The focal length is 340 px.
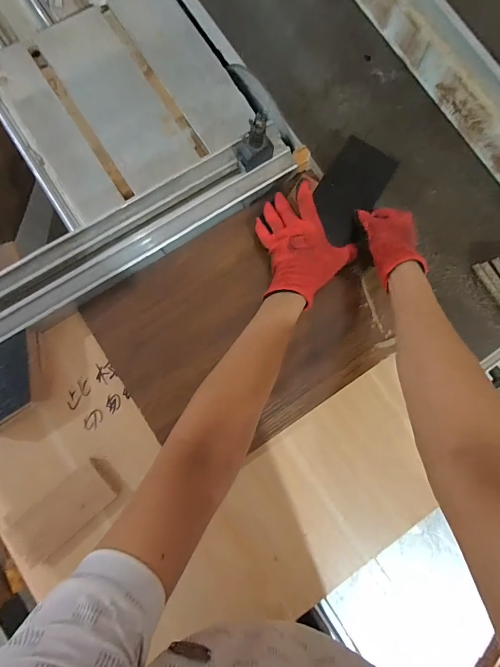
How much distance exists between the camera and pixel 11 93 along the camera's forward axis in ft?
1.92

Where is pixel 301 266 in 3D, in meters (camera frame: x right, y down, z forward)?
(0.071, -0.092, 0.476)

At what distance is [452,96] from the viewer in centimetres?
60.2

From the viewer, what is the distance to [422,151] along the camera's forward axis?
62.1cm

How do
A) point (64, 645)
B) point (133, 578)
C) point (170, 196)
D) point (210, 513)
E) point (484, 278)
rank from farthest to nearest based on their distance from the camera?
point (484, 278) > point (170, 196) > point (210, 513) > point (133, 578) > point (64, 645)

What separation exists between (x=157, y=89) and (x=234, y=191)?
10.25 inches

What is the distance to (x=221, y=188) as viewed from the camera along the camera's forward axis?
0.53 meters

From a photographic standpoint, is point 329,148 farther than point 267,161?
Yes

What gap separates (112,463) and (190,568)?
0.644ft

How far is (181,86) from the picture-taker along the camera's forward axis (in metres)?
0.61

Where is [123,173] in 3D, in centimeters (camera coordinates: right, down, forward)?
(-21.2, -26.7, 57.4)

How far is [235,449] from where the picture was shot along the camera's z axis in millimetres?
358

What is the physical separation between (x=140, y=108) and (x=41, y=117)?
165 millimetres

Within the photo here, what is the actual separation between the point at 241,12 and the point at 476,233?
23.90 inches

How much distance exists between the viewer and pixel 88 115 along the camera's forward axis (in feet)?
1.91

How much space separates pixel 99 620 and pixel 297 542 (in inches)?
13.86

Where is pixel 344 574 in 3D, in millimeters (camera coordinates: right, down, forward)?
(136, 348, 496)

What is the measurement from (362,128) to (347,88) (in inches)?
3.24

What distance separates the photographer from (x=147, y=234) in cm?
51.3

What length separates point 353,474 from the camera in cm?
51.2

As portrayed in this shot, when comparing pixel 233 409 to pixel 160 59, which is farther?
pixel 160 59

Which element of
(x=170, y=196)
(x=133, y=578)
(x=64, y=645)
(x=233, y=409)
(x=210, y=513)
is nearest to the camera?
(x=64, y=645)
